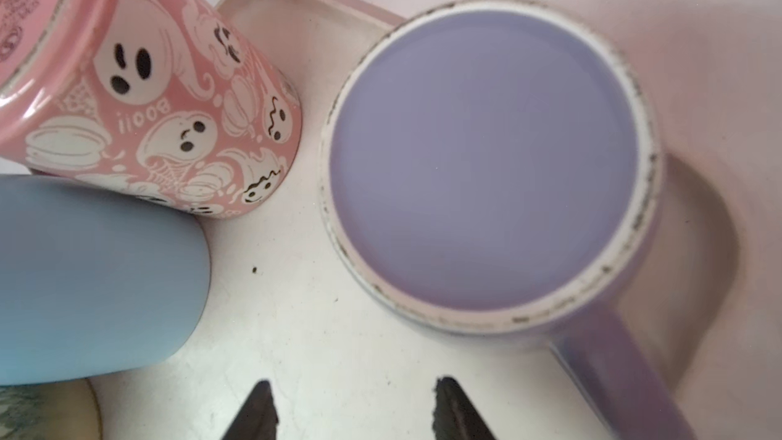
relative to the purple mug located at (x=492, y=152), is the blue mug located at (x=20, y=278) left or right in the picture? Left
Approaching the pink mug located at (x=94, y=75): gripper down or up in the image? Up
versus the purple mug located at (x=492, y=152), is the blue mug located at (x=20, y=278) farther or closer in camera depth? Farther
gripper too close to the pink mug located at (x=94, y=75). which way should it move sideways, left or right? Right
Moving the blue mug located at (x=20, y=278) toward the purple mug located at (x=492, y=152): up or down, as seen in the picture? Up
